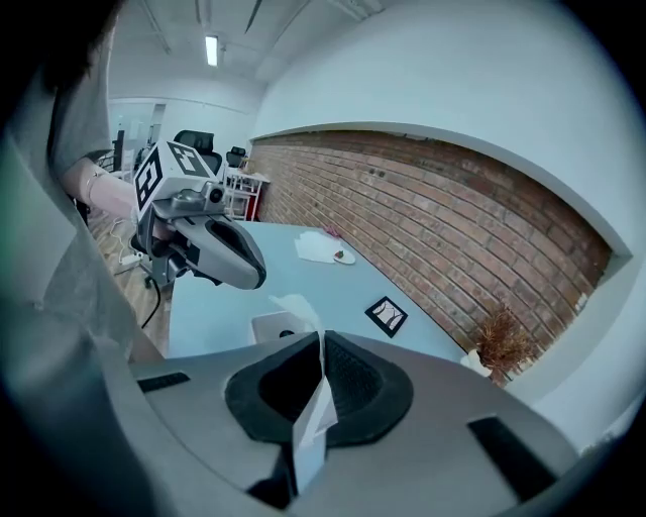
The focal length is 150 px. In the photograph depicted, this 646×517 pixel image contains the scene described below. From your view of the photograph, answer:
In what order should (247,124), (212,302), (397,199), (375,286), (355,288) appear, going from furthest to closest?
(247,124) > (397,199) > (375,286) > (355,288) > (212,302)

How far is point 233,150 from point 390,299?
4.17 metres

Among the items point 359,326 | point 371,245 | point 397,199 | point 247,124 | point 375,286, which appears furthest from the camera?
point 247,124

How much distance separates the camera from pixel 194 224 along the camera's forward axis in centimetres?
12.7

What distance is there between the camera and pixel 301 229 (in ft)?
2.75

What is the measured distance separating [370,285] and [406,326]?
21.4 cm

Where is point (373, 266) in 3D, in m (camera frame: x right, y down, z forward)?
(0.255, 0.044, 0.780)

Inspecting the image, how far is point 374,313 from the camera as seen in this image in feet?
1.50

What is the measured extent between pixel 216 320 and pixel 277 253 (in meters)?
0.33

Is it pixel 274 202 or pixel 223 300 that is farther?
pixel 274 202

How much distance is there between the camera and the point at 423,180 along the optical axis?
57.1cm

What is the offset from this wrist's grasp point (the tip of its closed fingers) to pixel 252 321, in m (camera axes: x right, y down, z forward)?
(-0.124, 0.062, 0.142)

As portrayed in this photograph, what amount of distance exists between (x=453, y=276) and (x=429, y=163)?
1.637ft

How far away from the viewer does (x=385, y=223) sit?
736 millimetres

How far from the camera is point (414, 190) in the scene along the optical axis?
0.61 meters

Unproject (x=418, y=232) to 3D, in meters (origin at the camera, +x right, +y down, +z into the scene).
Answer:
(0.410, -0.111, 0.610)

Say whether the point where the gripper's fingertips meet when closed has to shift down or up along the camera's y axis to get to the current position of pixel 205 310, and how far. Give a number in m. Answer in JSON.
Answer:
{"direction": "down", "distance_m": 0.065}

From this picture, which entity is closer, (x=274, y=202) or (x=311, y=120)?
(x=311, y=120)

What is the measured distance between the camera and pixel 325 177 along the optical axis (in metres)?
1.09

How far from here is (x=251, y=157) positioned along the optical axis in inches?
130.82

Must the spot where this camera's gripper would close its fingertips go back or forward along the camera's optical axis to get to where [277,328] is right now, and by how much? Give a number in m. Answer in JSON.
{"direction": "forward", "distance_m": 0.157}

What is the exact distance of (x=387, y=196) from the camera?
2.362 feet

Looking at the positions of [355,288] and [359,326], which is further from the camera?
[355,288]

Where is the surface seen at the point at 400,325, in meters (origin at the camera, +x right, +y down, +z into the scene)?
(0.243, 0.221, 0.444)

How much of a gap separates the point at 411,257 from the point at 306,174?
1.16 m

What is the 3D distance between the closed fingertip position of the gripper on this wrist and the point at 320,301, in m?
0.34

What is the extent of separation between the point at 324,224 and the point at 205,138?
1198 millimetres
